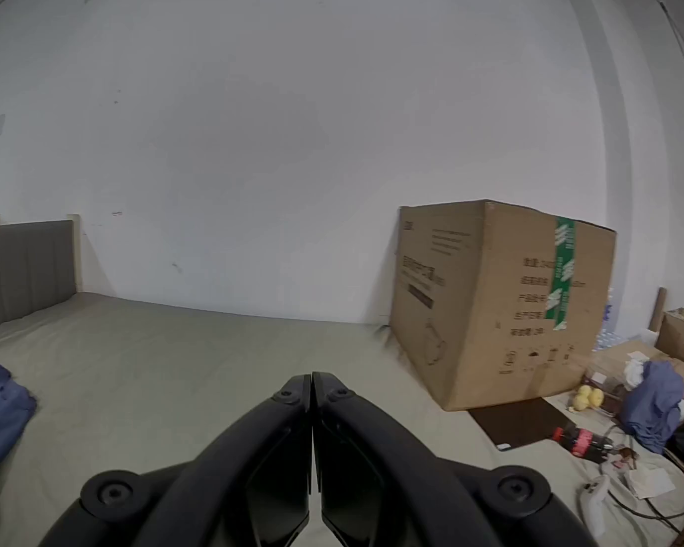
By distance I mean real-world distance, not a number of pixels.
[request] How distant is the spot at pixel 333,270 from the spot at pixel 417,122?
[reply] Around 73.1 cm.
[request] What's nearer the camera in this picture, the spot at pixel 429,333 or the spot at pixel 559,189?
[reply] The spot at pixel 429,333.
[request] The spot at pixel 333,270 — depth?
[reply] Around 115.8 cm.
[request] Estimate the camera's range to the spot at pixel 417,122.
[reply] Around 106.8 cm.
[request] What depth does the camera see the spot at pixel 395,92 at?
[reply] Around 103.0 cm.
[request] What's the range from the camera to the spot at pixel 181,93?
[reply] Around 92.6 cm.
